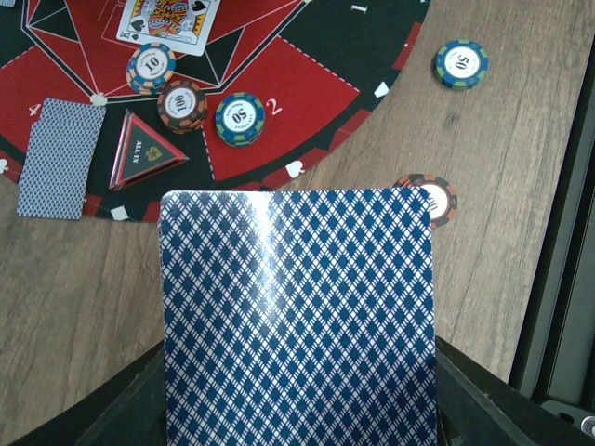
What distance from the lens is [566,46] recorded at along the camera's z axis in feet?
0.935

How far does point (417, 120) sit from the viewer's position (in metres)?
0.289

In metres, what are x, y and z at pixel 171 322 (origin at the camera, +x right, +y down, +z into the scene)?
(-0.027, 0.020, 0.076)

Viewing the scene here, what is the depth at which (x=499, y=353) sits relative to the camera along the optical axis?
0.858ft

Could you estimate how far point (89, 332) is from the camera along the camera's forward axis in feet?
0.971

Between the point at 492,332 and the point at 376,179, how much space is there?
5.58 inches

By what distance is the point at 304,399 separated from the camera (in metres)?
0.077

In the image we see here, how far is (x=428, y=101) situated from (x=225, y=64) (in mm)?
173

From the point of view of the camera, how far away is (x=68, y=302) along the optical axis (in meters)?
0.301

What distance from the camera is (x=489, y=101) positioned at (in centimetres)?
28.6

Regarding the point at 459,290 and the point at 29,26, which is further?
the point at 29,26

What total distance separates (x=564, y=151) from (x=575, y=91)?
49 millimetres

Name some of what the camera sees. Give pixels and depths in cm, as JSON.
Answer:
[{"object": "card", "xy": [297, 316], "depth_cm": 7.8}]

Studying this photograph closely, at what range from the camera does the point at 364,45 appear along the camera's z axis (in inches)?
11.80

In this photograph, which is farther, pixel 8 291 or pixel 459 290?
pixel 8 291

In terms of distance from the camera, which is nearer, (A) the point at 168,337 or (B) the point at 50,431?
(B) the point at 50,431

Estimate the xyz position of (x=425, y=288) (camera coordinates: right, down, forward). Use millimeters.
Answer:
(27, 14, 79)

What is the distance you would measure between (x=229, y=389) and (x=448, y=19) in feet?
1.086
